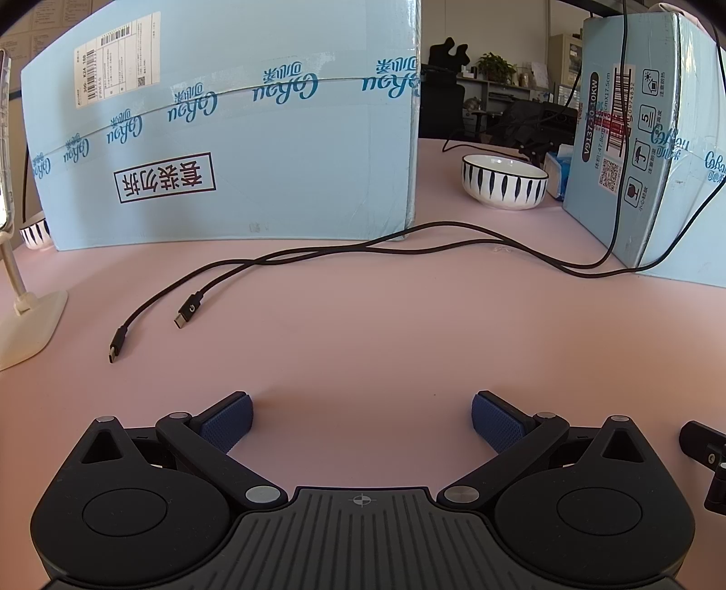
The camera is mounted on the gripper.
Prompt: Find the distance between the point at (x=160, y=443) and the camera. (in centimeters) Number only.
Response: 7.7

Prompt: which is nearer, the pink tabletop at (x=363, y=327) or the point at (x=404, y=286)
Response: pink tabletop at (x=363, y=327)

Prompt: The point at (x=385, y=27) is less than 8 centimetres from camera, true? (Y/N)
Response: N

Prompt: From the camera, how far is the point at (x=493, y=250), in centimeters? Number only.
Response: 26.7

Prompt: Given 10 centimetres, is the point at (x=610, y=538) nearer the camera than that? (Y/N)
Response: Y

